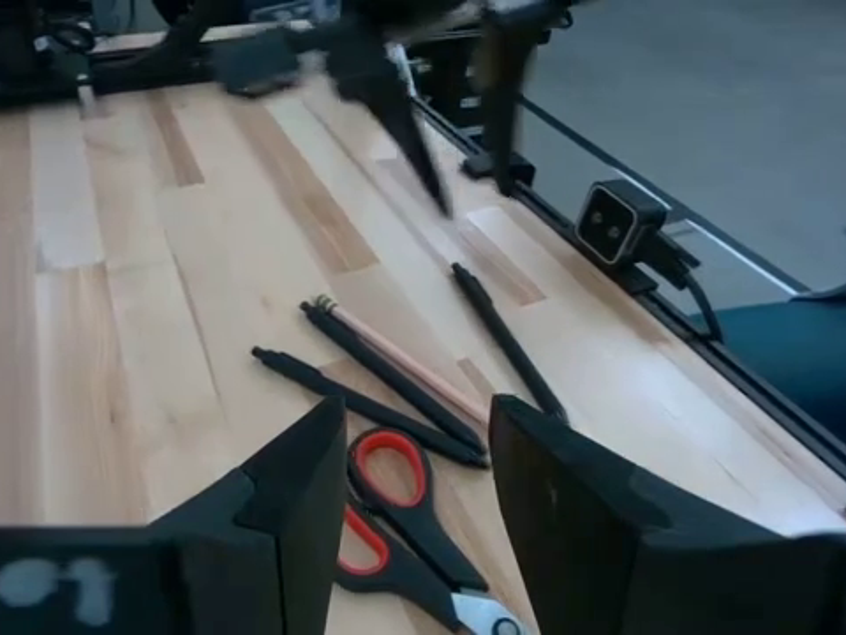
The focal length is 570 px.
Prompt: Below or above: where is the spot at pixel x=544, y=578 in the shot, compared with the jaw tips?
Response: Below.

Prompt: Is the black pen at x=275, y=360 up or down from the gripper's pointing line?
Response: down

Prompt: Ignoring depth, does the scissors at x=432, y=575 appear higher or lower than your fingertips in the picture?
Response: Lower.

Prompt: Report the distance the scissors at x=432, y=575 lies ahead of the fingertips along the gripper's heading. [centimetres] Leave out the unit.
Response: 8.8

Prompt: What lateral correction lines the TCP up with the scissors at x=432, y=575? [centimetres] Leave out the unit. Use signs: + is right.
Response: 1.4

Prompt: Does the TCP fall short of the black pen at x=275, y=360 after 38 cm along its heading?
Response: No.

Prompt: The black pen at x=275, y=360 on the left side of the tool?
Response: Yes.

